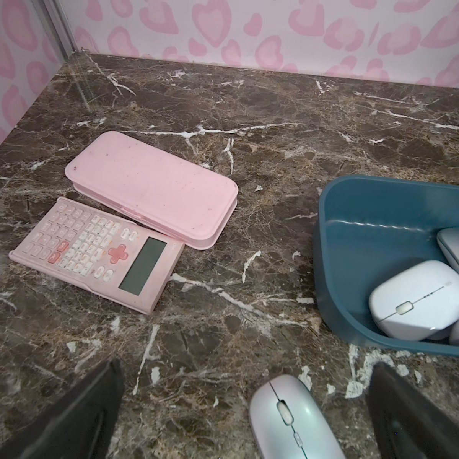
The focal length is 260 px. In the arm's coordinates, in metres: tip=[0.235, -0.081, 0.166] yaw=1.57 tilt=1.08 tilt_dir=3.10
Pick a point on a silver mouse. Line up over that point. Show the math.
Silver mouse: at (293, 421)
Spot straight below the gripper: (230, 400)
Gap right in the image: about 0.049 m
Gap up in the image: about -0.014 m
Image right, in the arm's axes = (cos(yaw), sin(yaw)) = (cos(1.57), sin(1.57)) = (0.001, 1.000)
Image up, in the arm's axes = (-sin(yaw), cos(yaw)) = (-1.000, 0.001)
Move = gap right * image right + gap up * image up = 0.049 * (0.001, 1.000) + (-0.014) * (-1.000, 0.001) = (0.014, 0.049) m
Target = tip + move = (0.235, -0.081) + (0.014, 0.049) = (0.249, -0.032) m
Distance to move = sqrt(0.014^2 + 0.049^2) = 0.051 m
Lined up before moving (within 0.02 m)? 0.051 >= 0.02, so no
